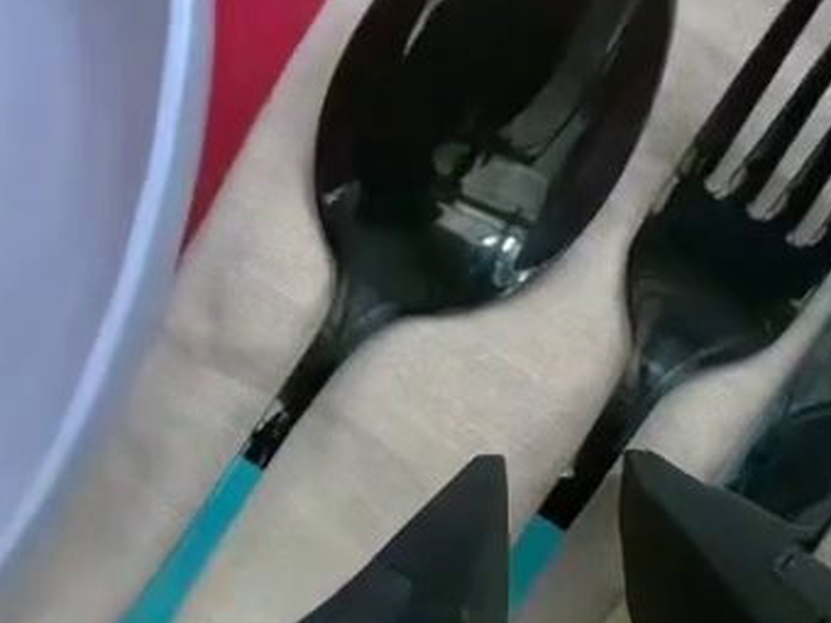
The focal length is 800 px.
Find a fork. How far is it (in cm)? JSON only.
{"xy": [727, 277], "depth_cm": 11.1}
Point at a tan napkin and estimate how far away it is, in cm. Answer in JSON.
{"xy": [472, 384], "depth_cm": 11.9}
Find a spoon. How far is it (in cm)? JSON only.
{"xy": [494, 86], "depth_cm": 11.1}
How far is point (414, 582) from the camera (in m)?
0.068
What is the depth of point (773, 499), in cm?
10.7
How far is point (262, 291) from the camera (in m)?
0.121
